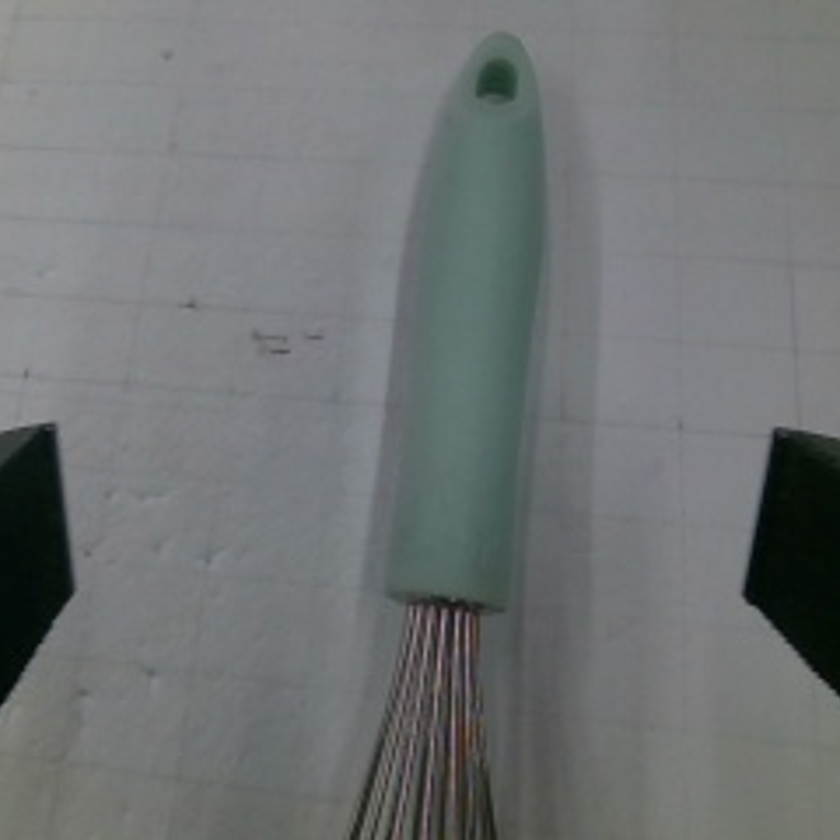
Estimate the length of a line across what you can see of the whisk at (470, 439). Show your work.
Actual size: about 2.2 cm
Edges: (401, 434), (519, 444)
Size in the image = sqrt((519 - 401)^2 + (444 - 434)^2) = 118 px
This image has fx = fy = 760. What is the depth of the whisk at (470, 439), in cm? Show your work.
Distance from the camera = focal length * actual size / size in the image = 760 * 2.2 / 118 = 14.2 cm
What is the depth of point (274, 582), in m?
0.16
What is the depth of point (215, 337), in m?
0.17
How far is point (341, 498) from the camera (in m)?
0.16
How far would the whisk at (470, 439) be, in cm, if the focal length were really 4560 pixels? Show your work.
Distance from the camera = focal length * actual size / size in the image = 4560 * 2.2 / 118 = 85.0 cm
